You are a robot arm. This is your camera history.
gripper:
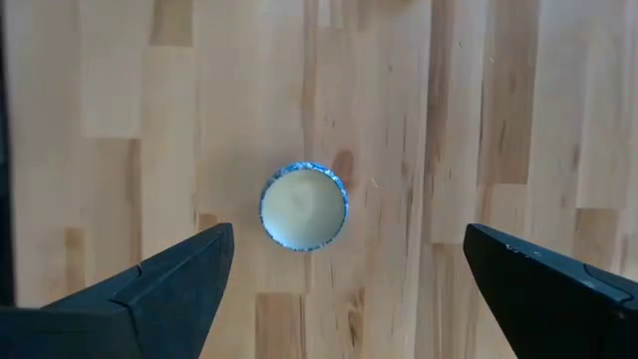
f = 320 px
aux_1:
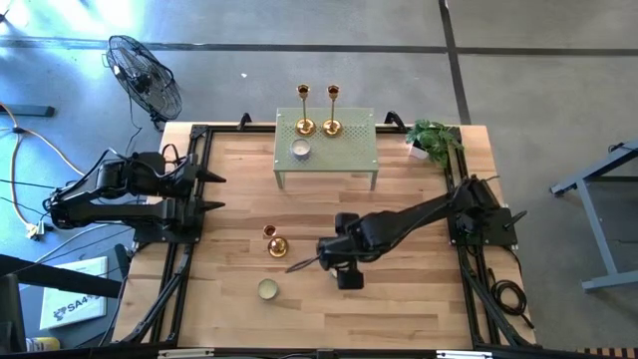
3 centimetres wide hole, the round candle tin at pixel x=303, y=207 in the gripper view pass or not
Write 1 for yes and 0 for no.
0

